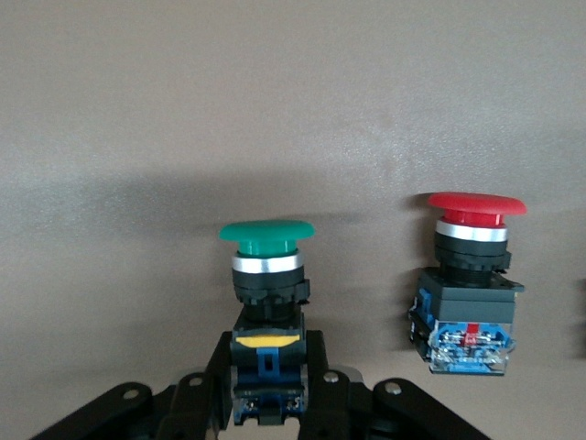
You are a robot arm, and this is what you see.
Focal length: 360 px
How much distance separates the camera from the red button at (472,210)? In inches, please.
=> Roughly 5.7 inches.
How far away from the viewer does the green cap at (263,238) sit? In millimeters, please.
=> The depth is 132 millimeters.
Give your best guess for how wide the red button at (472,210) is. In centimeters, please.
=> About 1.4 centimeters, judging by the image.
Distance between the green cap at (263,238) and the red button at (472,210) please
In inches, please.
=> About 3.4 inches.
